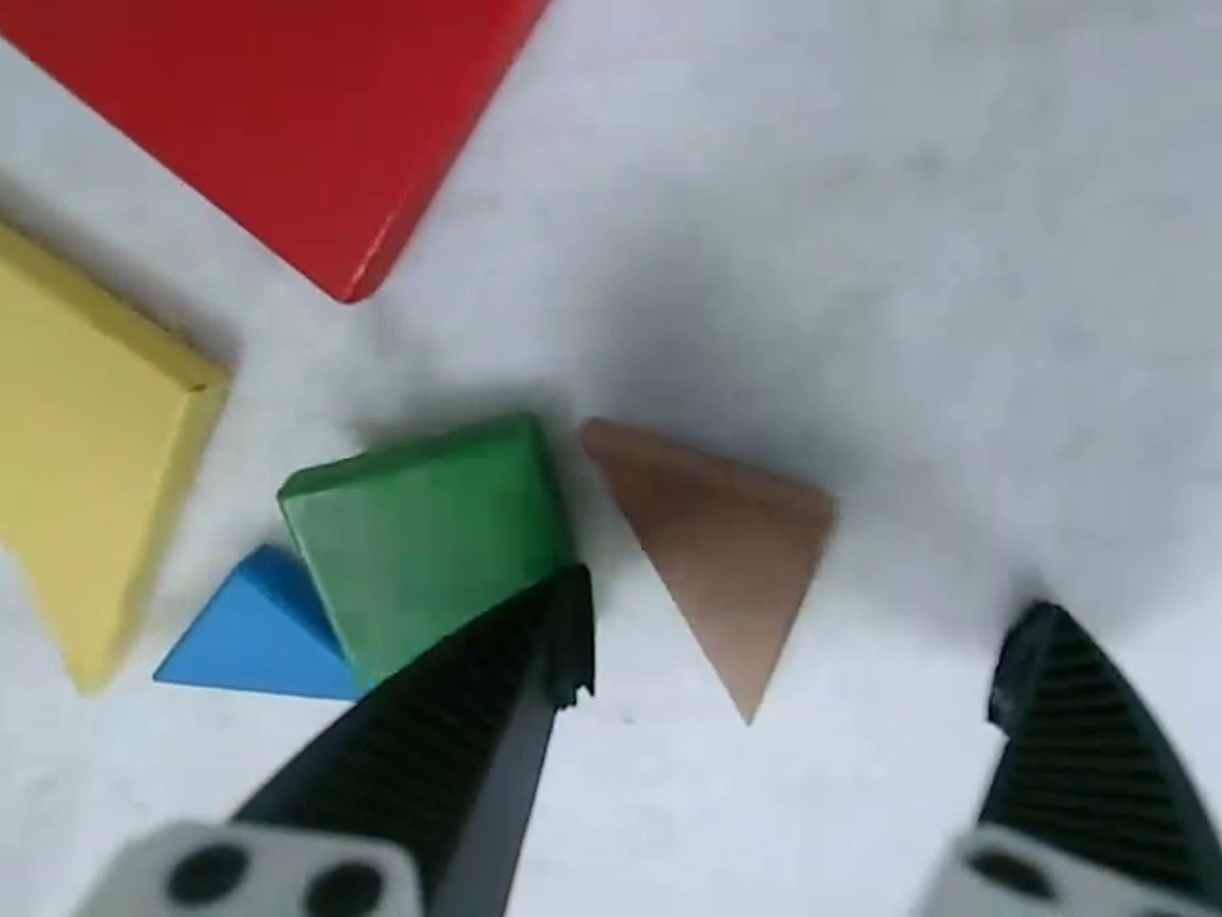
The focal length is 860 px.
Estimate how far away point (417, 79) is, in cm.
10.2
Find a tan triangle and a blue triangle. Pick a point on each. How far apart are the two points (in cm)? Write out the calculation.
Tan triangle: pixel (732, 533), depth ≈ 12.2 cm
Blue triangle: pixel (260, 639), depth ≈ 13.7 cm
Gap in the image plane ≈ 7.5 cm
Depth gap = 13.7 − 12.2 = 1.5 cm
Straight-line distance = √(gap in the image plane² + depth gap²) = √(7.5² + 1.5²) = 7.6 cm
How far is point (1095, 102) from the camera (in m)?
0.097
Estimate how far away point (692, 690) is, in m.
0.137
